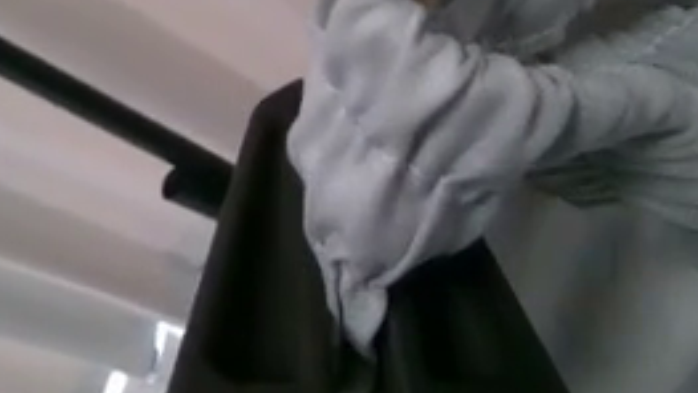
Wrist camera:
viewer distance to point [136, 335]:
1.71 metres
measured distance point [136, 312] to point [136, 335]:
0.08 metres
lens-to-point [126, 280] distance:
1.62 metres
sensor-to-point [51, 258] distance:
1.51 metres
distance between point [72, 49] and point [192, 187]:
0.73 metres
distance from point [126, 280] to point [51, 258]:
0.16 metres
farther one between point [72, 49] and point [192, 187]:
point [72, 49]
